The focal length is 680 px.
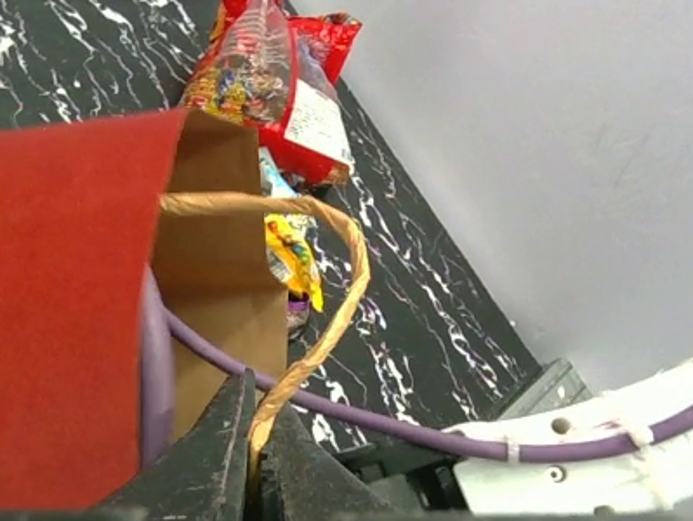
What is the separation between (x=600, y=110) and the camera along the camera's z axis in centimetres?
79.1

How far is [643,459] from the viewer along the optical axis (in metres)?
0.263

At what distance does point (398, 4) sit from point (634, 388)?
72.6 cm

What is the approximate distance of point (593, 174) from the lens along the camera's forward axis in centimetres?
80.8

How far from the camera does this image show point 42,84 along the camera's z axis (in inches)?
21.75

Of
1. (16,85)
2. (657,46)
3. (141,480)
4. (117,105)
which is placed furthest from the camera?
(657,46)

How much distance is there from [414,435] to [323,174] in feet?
1.523

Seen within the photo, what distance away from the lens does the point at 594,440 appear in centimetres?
26.5

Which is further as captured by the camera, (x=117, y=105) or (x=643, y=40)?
(x=643, y=40)

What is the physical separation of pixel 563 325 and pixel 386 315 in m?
0.287

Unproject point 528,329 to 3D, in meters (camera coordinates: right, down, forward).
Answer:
(0.226, 0.088, 0.883)

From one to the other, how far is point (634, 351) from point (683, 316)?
2.72 inches

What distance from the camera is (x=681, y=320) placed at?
79.8 centimetres

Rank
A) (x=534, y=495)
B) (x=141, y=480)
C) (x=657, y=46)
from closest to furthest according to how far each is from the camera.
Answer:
1. (x=141, y=480)
2. (x=534, y=495)
3. (x=657, y=46)

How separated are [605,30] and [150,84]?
1.583ft

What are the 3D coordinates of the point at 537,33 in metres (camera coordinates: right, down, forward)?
(0.211, -0.253, 0.810)

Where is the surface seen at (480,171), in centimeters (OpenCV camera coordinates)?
(16.3, -10.9, 87.9)

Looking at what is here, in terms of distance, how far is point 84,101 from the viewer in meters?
0.574

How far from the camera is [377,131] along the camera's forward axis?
2.932 feet

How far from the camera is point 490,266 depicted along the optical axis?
2.893 ft

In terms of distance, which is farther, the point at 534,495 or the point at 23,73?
the point at 23,73

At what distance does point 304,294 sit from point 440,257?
0.283 metres

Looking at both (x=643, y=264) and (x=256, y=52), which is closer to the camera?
(x=256, y=52)
